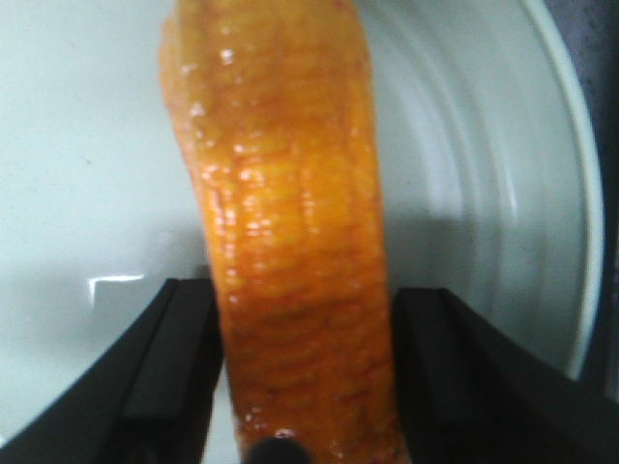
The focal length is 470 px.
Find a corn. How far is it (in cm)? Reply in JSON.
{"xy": [265, 77], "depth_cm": 8.5}
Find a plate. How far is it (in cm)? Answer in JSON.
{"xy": [488, 159], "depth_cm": 11.9}
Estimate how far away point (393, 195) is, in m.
0.121
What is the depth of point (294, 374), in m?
0.092
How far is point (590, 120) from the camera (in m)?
0.122
